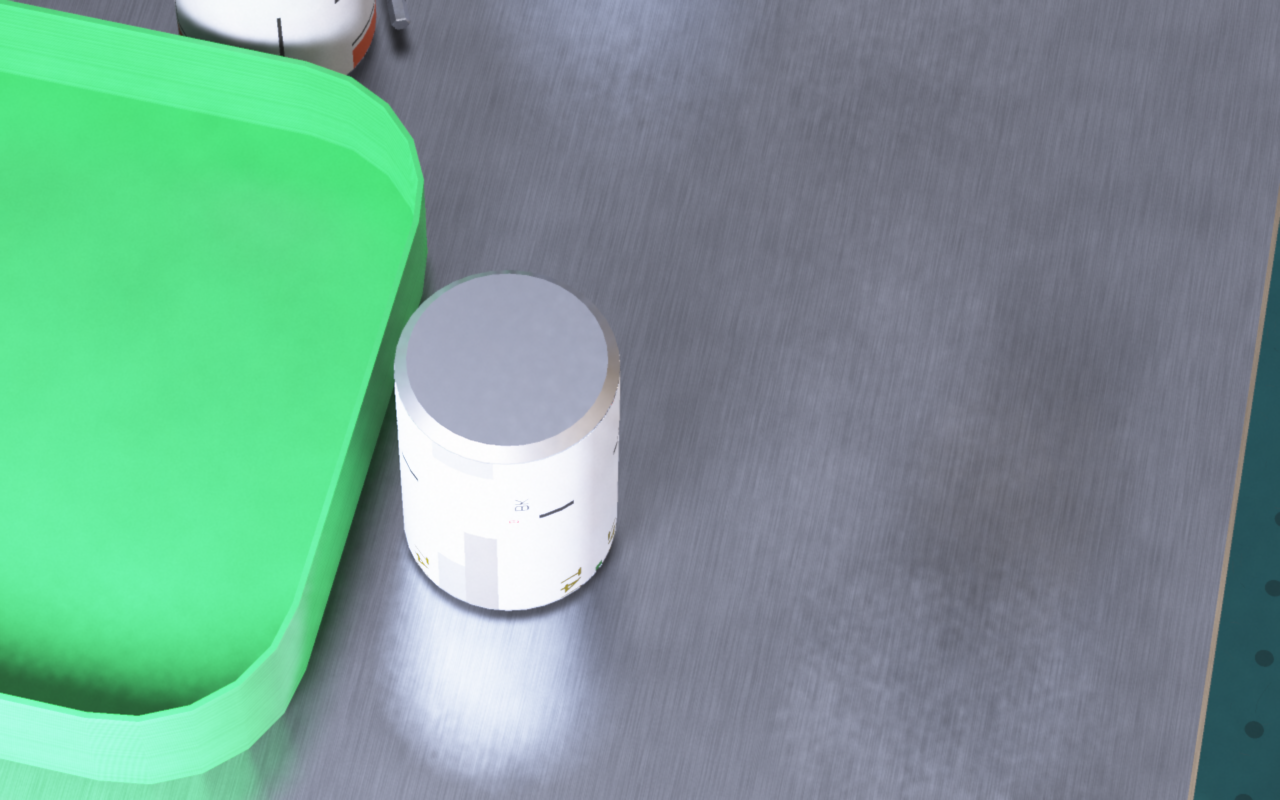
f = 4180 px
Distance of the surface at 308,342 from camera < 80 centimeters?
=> no
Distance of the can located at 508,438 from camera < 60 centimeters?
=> no
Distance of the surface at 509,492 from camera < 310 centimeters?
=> yes
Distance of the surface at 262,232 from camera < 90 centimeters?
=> no
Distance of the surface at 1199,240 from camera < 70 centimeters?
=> no
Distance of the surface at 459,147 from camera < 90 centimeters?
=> no
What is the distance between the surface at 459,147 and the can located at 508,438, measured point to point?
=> about 22 centimeters
